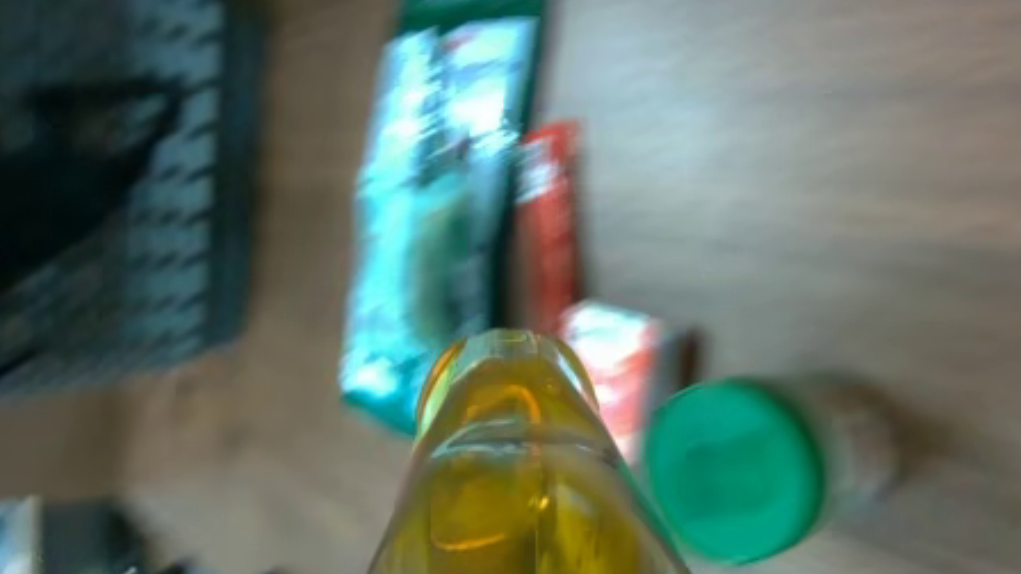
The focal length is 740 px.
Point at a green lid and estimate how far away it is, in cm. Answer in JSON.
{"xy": [734, 456], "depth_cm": 25.5}
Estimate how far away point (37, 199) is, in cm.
35.1
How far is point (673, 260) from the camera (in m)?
0.364
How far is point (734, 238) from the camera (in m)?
0.341
